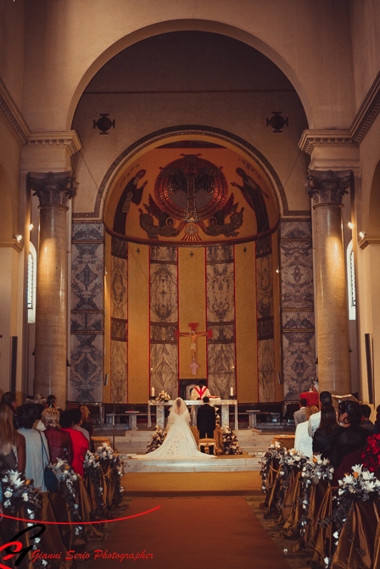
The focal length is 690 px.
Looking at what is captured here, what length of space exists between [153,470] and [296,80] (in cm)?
827

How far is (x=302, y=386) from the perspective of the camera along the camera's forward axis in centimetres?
1845

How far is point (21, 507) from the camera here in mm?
4934

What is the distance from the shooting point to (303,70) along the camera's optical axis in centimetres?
1401

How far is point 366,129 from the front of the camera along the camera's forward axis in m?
13.1

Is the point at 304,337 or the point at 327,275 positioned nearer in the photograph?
the point at 327,275

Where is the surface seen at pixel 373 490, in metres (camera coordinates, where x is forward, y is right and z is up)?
(4.87, 1.30, -1.46)

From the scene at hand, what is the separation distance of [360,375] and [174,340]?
9798mm

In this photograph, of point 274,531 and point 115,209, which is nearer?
point 274,531

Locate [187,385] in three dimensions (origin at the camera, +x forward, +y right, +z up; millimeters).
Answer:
(21986, -68, -3235)

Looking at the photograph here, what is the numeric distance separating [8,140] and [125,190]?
8.65 metres

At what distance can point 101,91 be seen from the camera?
19.6m

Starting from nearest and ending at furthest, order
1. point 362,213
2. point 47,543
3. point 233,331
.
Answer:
point 47,543 < point 362,213 < point 233,331

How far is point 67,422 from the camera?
21.9ft

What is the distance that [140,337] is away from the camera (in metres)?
22.0

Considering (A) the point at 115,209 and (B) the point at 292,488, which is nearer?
(B) the point at 292,488

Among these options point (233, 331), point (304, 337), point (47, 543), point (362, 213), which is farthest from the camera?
point (233, 331)

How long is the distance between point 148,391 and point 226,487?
1139 centimetres

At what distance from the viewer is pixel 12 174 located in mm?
13277

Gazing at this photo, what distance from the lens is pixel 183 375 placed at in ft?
72.6

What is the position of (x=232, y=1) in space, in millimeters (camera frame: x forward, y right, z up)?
(14185, 887, 5875)

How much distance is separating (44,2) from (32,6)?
0.25 metres

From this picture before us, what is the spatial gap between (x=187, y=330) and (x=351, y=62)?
10991 millimetres
